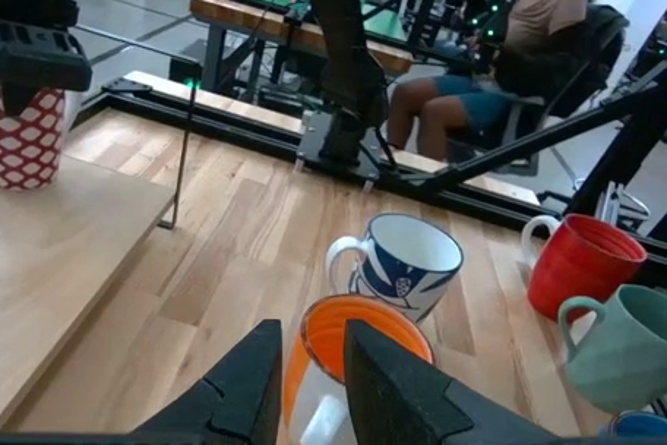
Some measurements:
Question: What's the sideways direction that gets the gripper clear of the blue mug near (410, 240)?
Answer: Left

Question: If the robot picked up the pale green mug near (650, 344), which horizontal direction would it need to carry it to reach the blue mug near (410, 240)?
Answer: Left

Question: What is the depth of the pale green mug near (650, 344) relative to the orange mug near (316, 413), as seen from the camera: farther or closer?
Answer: Farther

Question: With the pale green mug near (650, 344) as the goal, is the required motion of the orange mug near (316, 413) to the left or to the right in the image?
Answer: Right

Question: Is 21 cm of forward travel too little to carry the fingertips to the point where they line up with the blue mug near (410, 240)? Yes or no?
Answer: Yes

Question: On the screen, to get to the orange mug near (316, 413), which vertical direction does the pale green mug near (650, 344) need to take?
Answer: Down

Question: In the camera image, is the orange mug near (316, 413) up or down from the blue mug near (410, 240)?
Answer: Down

